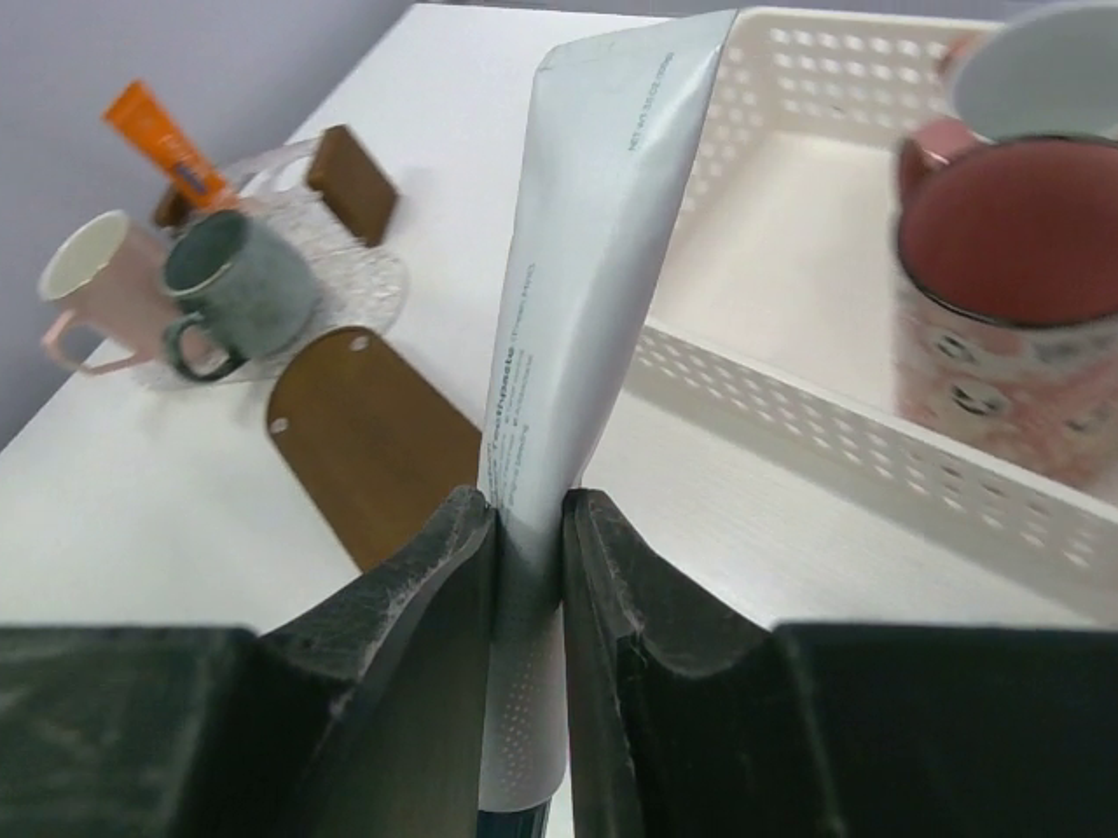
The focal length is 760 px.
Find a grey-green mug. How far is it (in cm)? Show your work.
Position in the image: (240, 287)
Edge pixels: (195, 224), (259, 357)
Size in the image = sqrt((259 - 195)**2 + (357 - 224)**2) = 148 px
Actual size ~ 10.7 cm
Distance from the camera = focal length * actual size / size in the image = 760 * 10.7 / 148 = 54.9 cm
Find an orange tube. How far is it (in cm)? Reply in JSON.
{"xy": [137, 117], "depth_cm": 57.0}
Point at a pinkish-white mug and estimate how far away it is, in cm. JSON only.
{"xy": [1054, 227], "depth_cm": 24.1}
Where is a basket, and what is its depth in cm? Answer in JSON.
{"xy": [766, 339], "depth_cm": 40.5}
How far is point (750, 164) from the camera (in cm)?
47.1
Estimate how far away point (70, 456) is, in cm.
64.4
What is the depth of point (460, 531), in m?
0.12
